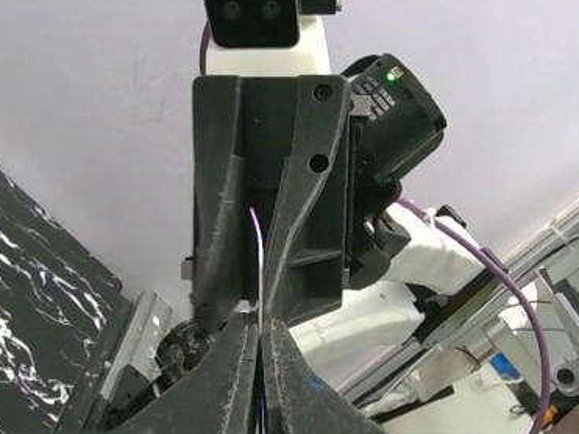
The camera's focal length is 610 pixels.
Query: Could you work out the distance between point 314,199 and point 507,344? Measure in centimetres. No need to be exact.
Result: 68 cm
Query: What distance separates point 507,344 from the camera? Measure in centimetres. No need to be exact.
Result: 83 cm
Query: Could you estimate how far point 451,170 is from the camera? Measure in centimetres. No need to be exact.
Result: 75 cm
Query: Farther one, point 314,199 or point 80,391?
Result: Point 80,391
Query: I'd like the distance from the camera to point 301,194. Measure in centimetres. No need to be exact.
Result: 24 cm
